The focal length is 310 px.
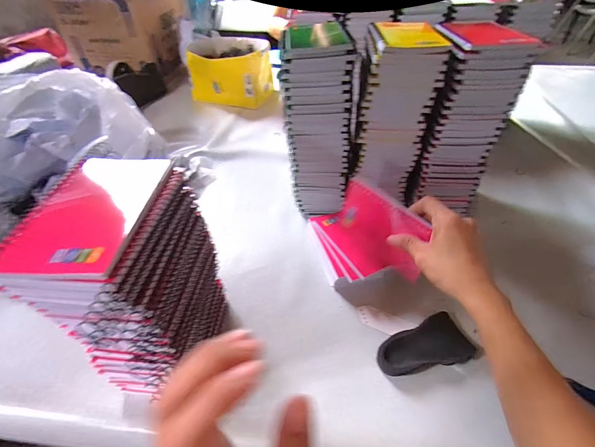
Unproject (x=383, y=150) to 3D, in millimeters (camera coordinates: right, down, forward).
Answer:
(133, -113, 472)

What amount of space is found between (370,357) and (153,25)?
1.064 meters

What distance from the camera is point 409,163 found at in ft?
1.588

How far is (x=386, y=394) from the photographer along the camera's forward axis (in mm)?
348

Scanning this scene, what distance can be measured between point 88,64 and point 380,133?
39.92 inches

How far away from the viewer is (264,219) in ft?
1.838

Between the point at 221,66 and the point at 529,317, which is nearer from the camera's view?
the point at 529,317

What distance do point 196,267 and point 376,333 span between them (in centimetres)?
24.1

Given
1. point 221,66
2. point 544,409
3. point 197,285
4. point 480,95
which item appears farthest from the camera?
point 221,66

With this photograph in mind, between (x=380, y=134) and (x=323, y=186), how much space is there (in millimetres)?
126

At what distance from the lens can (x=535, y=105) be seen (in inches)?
33.80

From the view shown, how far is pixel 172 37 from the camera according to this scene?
98.9cm

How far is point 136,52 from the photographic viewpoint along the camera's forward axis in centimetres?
91.0

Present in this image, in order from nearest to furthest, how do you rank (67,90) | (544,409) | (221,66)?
1. (544,409)
2. (67,90)
3. (221,66)

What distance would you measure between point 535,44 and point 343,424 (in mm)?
500

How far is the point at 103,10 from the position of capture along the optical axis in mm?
862

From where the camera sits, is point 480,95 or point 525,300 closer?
point 480,95

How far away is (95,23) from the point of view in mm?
890

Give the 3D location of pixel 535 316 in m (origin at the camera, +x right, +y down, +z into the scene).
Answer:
(0.347, 0.135, 0.445)

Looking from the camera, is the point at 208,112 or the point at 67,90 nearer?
the point at 67,90

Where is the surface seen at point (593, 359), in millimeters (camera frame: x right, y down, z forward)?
(397, 183, 409)

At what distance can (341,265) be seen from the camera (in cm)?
43.8

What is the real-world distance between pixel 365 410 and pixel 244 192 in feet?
1.392
